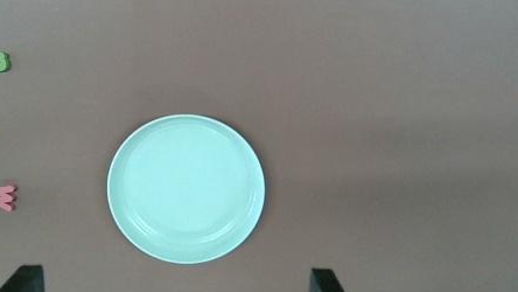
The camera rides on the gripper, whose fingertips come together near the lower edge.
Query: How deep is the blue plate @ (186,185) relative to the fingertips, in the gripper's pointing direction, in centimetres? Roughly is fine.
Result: 42 cm.
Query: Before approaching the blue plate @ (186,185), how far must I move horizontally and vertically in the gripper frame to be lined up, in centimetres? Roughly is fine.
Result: 2 cm to the left / 8 cm down.
